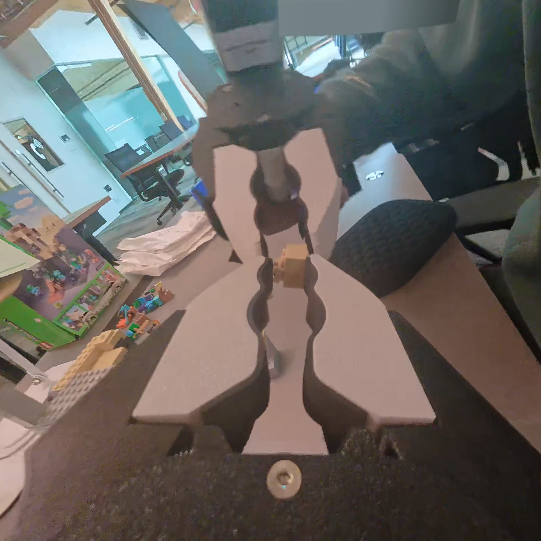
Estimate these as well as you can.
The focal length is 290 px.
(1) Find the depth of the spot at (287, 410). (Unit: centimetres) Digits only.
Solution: 25.8
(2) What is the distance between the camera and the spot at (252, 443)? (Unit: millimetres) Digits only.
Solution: 249
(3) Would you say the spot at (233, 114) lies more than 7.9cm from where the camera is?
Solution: yes
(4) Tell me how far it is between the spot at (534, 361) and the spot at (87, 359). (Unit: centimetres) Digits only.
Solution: 38.9
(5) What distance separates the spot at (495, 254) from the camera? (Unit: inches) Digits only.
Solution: 40.7
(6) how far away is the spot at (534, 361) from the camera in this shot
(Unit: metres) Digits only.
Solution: 0.194
